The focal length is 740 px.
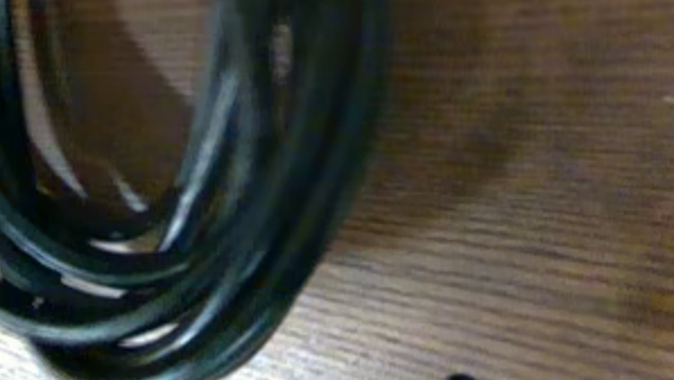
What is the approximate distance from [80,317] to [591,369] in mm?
89

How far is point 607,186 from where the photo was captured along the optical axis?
0.354ft

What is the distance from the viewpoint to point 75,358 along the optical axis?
0.14 m

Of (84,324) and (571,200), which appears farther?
(84,324)

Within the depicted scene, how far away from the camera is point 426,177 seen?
12.2 cm

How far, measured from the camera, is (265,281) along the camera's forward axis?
119 millimetres

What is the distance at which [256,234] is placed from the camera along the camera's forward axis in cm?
11.6

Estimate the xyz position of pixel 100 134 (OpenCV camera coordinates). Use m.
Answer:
(-0.055, -0.013, 0.164)

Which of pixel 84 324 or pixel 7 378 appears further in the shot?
pixel 7 378

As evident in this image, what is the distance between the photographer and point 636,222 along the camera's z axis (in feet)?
0.35

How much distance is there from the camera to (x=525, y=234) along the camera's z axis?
0.378 ft

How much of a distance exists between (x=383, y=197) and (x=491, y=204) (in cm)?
1.8

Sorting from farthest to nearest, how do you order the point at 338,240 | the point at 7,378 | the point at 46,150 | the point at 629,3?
the point at 7,378 → the point at 46,150 → the point at 338,240 → the point at 629,3

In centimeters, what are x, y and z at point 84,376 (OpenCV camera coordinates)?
(-4.9, 3.6, 13.8)

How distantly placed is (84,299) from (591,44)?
10.1cm

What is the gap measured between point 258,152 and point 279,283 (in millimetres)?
21

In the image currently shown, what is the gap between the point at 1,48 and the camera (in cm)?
15.3

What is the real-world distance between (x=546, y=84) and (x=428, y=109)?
1.8 centimetres

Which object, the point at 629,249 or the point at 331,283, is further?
the point at 331,283

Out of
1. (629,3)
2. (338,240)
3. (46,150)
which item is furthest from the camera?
(46,150)

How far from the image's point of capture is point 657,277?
107mm

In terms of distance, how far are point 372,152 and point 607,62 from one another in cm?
3.9

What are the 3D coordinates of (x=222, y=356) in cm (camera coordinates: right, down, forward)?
(-2.0, 2.8, 12.4)
